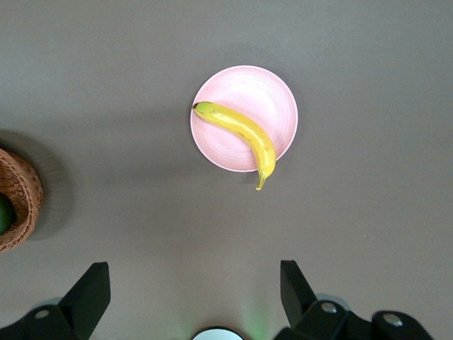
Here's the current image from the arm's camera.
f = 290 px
For a straight-on approach to the banana at pixel column 215, row 113, what lateral and vertical repositioning does the gripper need first? (Unit: centimeters) Return JSON. Positive means right and down.
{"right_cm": 1.6, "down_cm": -10.1}
Please report the up or down distance, in the wrist camera image, between the gripper's pointing line and the pink plate at pixel column 250, row 89. (Unit: centimeters) Return JSON. Count down as positive.
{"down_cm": -14.6}
Does the pink plate at pixel column 250, row 89 lie on the left-hand or right-hand side of the gripper? Return JSON.
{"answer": "right"}
